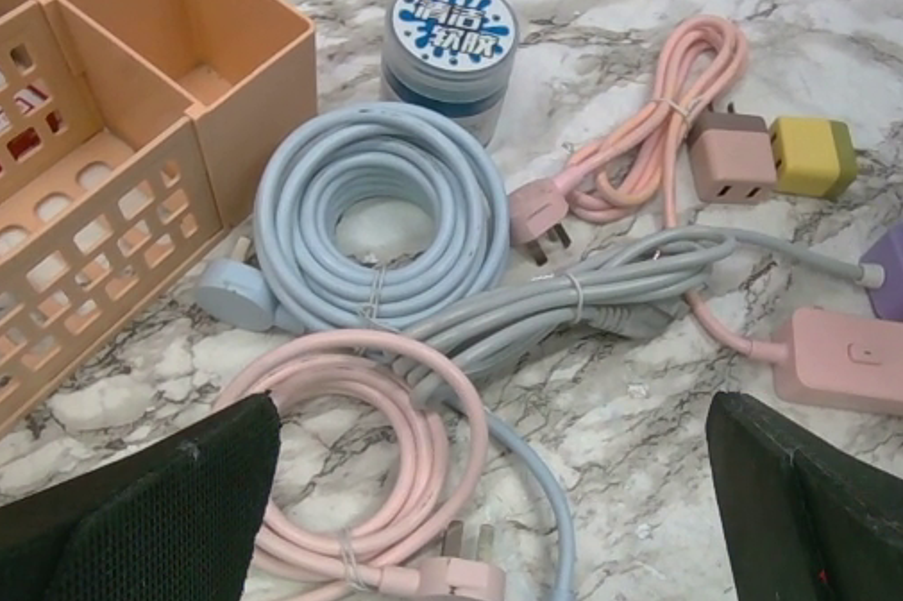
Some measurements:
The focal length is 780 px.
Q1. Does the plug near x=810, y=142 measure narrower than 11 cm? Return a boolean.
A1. true

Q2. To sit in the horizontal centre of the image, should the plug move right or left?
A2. left

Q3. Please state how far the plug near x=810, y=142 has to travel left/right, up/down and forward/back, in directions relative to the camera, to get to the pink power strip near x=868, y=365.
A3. 0.8 cm to the right, 12.5 cm down, 5.7 cm back

